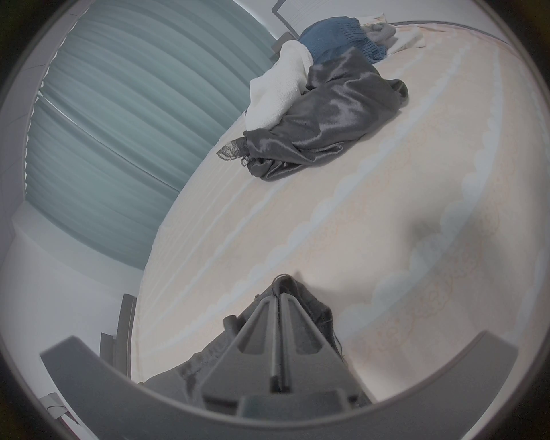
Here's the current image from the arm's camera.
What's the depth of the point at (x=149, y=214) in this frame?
Approximately 140.5 cm
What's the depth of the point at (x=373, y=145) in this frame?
Approximately 11.2 cm
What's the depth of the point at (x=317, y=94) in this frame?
Approximately 12.2 cm
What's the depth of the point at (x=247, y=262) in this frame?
Approximately 15.6 cm
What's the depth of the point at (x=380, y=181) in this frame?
Approximately 9.6 cm
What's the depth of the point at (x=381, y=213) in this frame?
Approximately 8.8 cm
